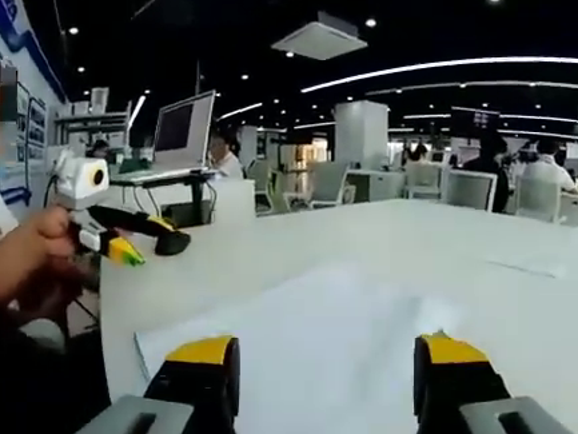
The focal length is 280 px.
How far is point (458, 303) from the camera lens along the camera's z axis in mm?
294

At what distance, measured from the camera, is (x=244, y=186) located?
2.20 m

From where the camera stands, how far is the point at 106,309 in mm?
289

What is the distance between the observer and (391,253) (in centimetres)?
50.7

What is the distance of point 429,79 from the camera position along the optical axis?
455.0 centimetres

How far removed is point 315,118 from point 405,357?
5869mm

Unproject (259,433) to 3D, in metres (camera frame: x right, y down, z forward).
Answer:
(-0.025, 0.142, 0.145)

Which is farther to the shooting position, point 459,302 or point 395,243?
point 395,243

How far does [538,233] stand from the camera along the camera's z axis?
57.6 centimetres

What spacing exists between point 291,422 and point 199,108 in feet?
2.89

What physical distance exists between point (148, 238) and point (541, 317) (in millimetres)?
744

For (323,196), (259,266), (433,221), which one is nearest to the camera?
(259,266)

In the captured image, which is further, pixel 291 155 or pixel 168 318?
pixel 291 155

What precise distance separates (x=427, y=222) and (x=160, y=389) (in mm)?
821

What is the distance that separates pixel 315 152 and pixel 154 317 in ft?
17.59

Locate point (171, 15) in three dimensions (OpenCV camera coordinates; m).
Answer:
(-0.440, -0.692, 0.734)

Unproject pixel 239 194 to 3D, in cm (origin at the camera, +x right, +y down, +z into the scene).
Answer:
(-39.0, -17.6, 218.7)

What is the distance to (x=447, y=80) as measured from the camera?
4.36 m

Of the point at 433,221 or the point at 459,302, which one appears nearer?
the point at 459,302

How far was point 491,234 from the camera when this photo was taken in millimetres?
590

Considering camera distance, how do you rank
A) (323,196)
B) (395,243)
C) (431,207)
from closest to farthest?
(395,243)
(431,207)
(323,196)

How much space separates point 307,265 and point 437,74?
550.1 cm

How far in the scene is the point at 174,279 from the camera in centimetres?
39.2
